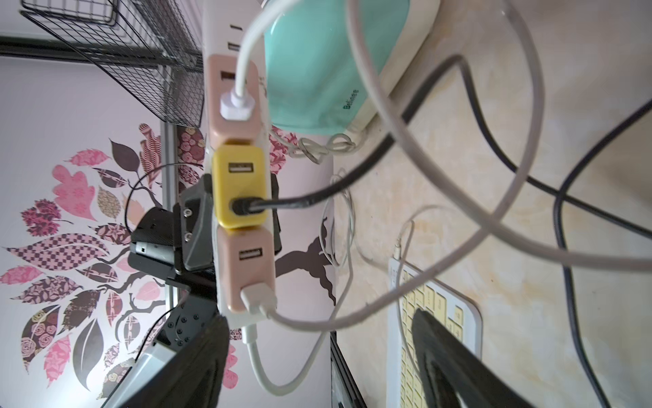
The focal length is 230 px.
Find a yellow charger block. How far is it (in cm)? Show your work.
Position in the image: (238, 160)
Endpoints: (213, 186), (266, 186)
Size in the image = 266 - 213 = 53 px
Actual size ≈ 2.7 cm
Distance from the camera = focal length · actual size / size in the image = 230 · 2.7 / 53 = 11.7 cm
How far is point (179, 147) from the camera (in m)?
0.62
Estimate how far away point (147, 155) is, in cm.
60.3
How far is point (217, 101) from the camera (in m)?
0.12
